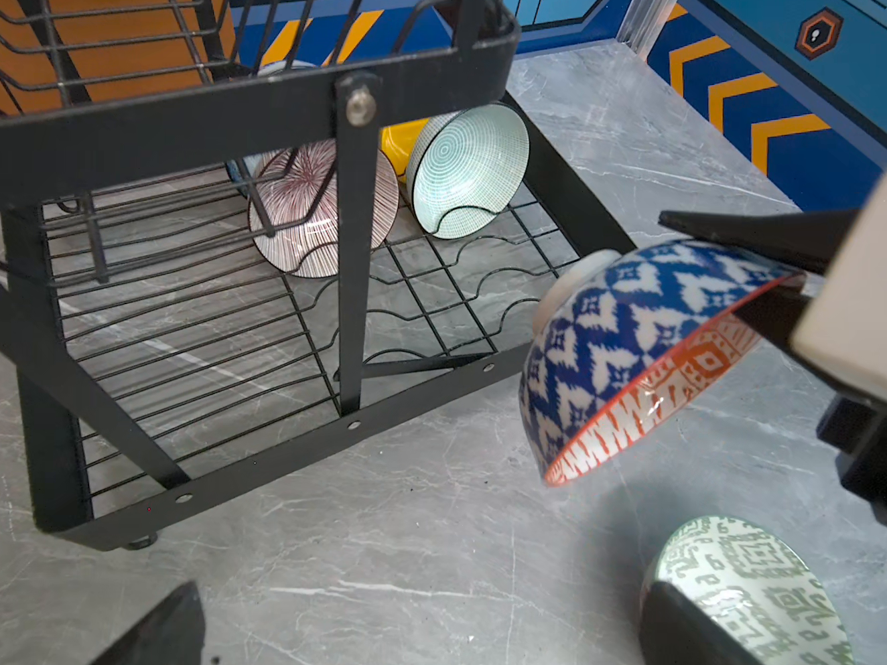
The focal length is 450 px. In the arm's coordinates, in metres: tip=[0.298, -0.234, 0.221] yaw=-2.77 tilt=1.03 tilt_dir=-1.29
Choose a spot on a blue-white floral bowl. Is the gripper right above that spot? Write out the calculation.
Blue-white floral bowl: pixel (644, 335)
Where the gripper would land: (365, 636)
Offset right in the picture ~ 0.068 m
Offset up in the picture ~ 0.069 m
Picture right, in the arm's axes = (cos(yaw), sin(yaw)) = (cos(-2.77), sin(-2.77)) = (-0.932, -0.363)
Picture up, in the arm's axes = (-sin(yaw), cos(yaw)) = (0.363, -0.932)
Move = offset right * picture right + offset up * picture up = 0.068 * (-0.932, -0.363) + 0.069 * (0.363, -0.932) = (-0.038, -0.089) m
Goal = tip + move = (0.298, -0.234) + (-0.038, -0.089) = (0.260, -0.323) m
Length of the move = sqrt((-0.038)**2 + (-0.089)**2) = 0.097 m
Lined up (within 0.02 m)? 0.097 >= 0.02, so no
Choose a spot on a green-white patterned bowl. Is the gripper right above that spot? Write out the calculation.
Green-white patterned bowl: pixel (725, 562)
Where the gripper would land: (365, 636)
Offset right in the picture ~ 0.234 m
Offset up in the picture ~ 0.039 m
Picture right, in the arm's axes = (cos(yaw), sin(yaw)) = (cos(-2.77), sin(-2.77)) = (-0.932, -0.363)
Picture up, in the arm's axes = (-sin(yaw), cos(yaw)) = (0.363, -0.932)
Move = offset right * picture right + offset up * picture up = 0.234 * (-0.932, -0.363) + 0.039 * (0.363, -0.932) = (-0.204, -0.121) m
Goal = tip + move = (0.298, -0.234) + (-0.204, -0.121) = (0.094, -0.355) m
Length of the move = sqrt((-0.204)**2 + (-0.121)**2) = 0.237 m
Lined up (within 0.02 m)? 0.237 >= 0.02, so no
